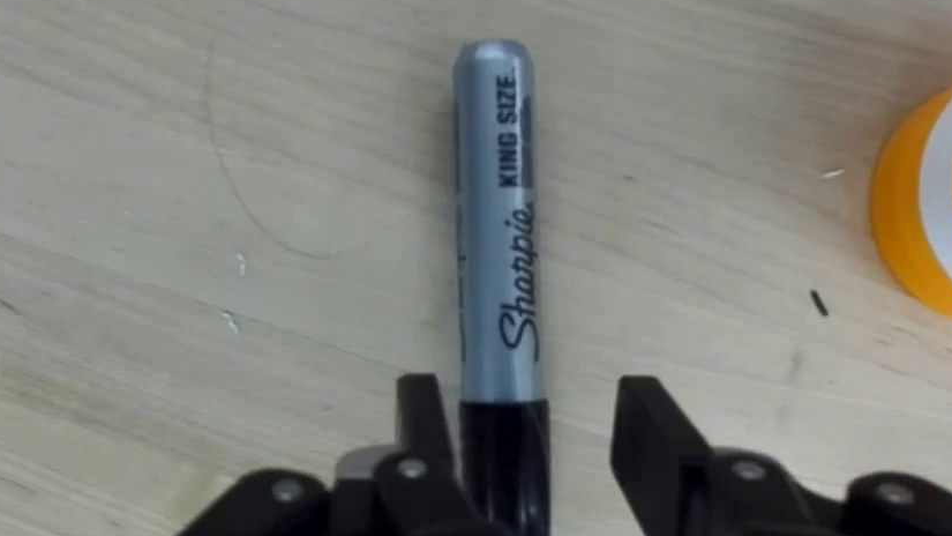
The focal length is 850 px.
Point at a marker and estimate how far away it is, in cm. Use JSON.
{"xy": [504, 408], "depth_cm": 21.0}
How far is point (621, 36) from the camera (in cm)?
22.9
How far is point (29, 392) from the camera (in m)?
0.230
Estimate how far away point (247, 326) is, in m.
0.229
